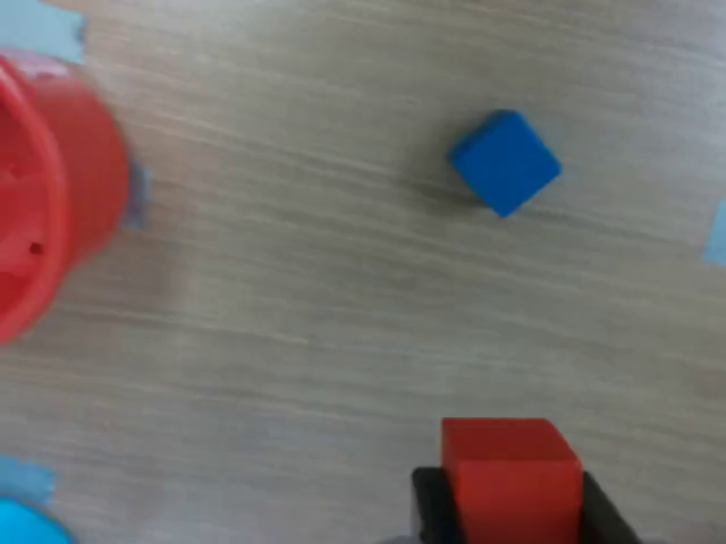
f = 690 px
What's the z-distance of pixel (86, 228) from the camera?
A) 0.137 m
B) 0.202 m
B

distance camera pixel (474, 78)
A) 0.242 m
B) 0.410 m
A

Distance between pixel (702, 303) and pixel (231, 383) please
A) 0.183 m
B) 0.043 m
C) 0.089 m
A

